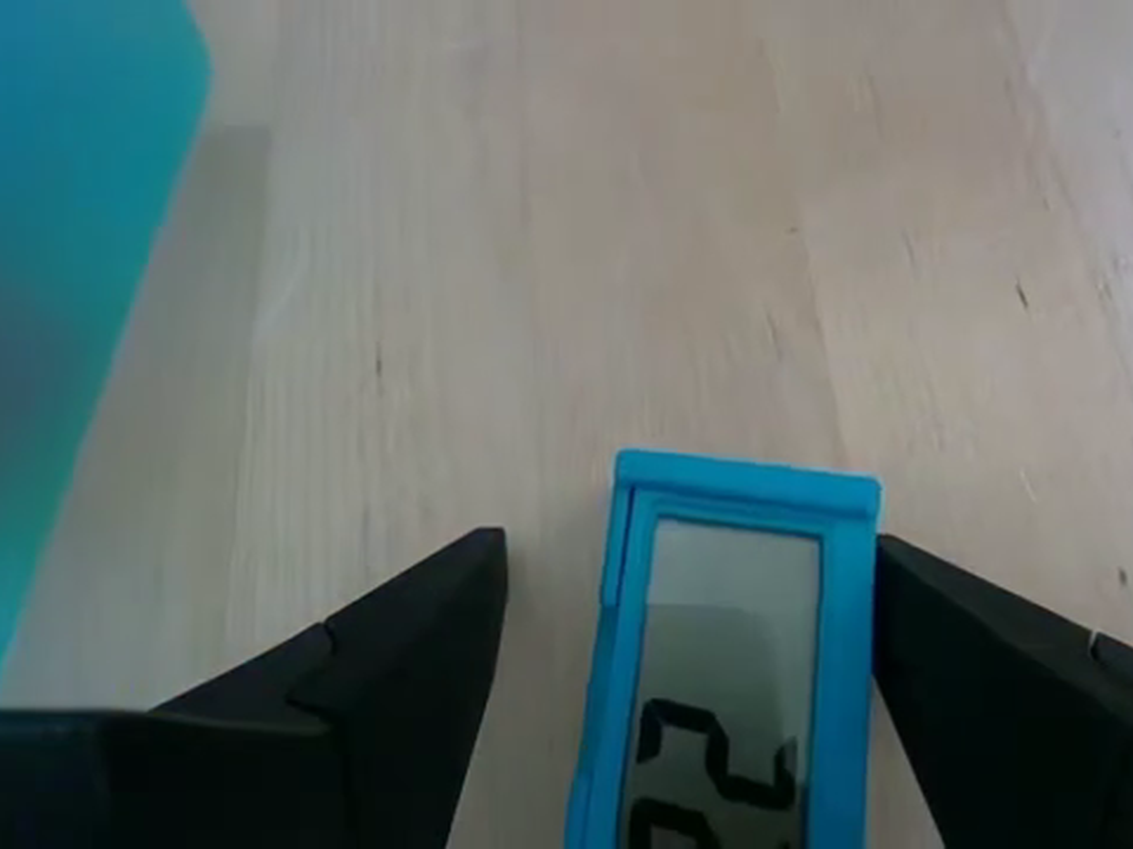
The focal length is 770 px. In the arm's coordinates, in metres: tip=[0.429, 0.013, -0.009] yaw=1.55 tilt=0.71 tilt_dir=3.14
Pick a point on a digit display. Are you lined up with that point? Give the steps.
Digit display: pixel (732, 673)
Where the gripper would land if it went straight down: (679, 565)
Error right in the picture ~ 0.004 m
Error up in the picture ~ -0.016 m
Picture right, in the arm's axes = (cos(yaw), sin(yaw)) = (cos(1.55), sin(1.55)) = (0.021, 1.000)
Picture up, in the arm's axes = (-sin(yaw), cos(yaw)) = (-1.000, 0.021)
Move = error right * picture right + error up * picture up = 0.004 * (0.021, 1.000) + (-0.016) * (-1.000, 0.021) = (0.016, 0.004) m
Goal = tip + move = (0.429, 0.013) + (0.016, 0.004) = (0.445, 0.017) m
Length of the move = sqrt(0.016**2 + 0.004**2) = 0.016 m
Lined up (within 0.02 m)? 0.016 < 0.02, so yes
